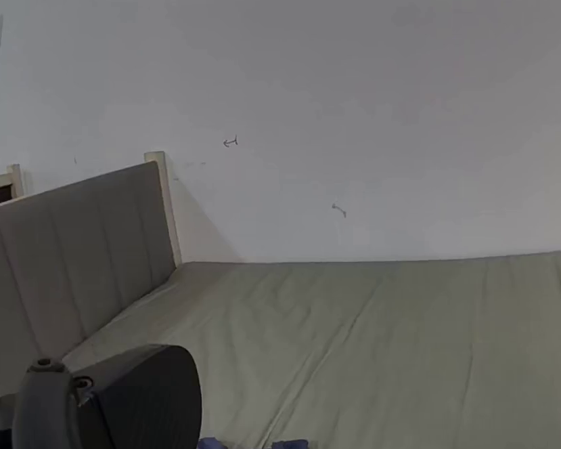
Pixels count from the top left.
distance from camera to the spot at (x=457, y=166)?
Estimated at 1018 millimeters.

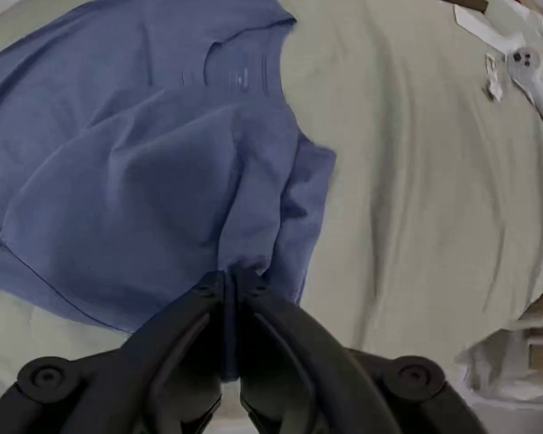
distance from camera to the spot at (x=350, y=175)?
Estimated at 171 millimeters.

